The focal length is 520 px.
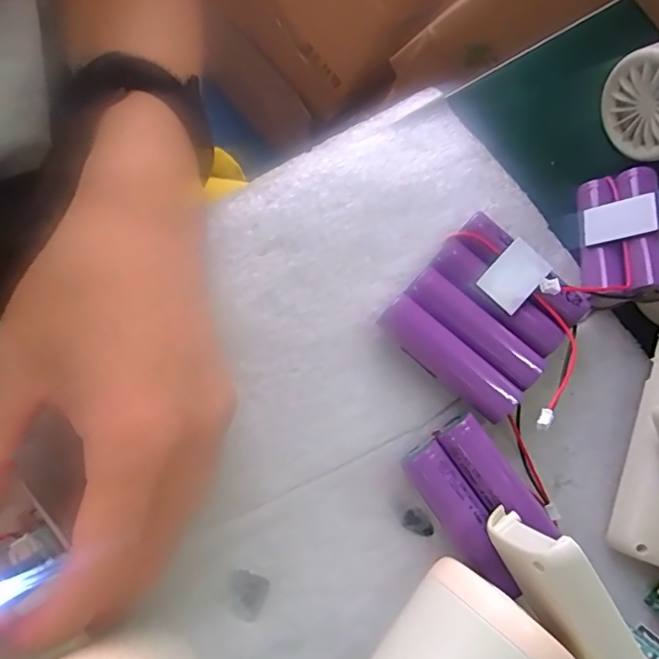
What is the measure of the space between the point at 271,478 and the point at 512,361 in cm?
11.2

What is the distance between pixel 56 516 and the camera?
179 millimetres

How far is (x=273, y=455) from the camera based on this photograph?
217 millimetres

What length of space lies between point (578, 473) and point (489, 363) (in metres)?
0.067

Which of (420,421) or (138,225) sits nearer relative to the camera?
(138,225)

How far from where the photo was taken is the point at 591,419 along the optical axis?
0.238 meters

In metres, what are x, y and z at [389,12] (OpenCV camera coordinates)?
(0.078, -0.413, 0.677)

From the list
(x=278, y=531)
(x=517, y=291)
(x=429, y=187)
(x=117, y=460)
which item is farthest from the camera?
(x=429, y=187)

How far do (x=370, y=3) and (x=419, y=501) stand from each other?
685 mm

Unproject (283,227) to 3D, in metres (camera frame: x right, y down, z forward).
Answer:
(-0.021, -0.047, 0.238)

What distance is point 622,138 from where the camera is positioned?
283 mm

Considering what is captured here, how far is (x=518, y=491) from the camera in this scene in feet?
0.670

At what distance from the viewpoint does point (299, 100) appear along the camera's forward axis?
0.796m

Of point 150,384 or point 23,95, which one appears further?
point 23,95

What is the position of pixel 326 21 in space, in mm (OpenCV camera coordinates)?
(-5, -429, 725)

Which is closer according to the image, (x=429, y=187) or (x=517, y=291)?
(x=517, y=291)

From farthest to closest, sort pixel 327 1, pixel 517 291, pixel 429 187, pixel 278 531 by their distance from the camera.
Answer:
1. pixel 327 1
2. pixel 429 187
3. pixel 517 291
4. pixel 278 531

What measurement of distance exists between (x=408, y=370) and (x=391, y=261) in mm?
52

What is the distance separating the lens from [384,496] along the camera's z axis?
8.66 inches

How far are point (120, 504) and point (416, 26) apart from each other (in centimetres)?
69.4

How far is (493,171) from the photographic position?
0.264 m

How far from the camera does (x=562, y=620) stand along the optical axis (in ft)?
0.570

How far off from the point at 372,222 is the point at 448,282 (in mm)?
48
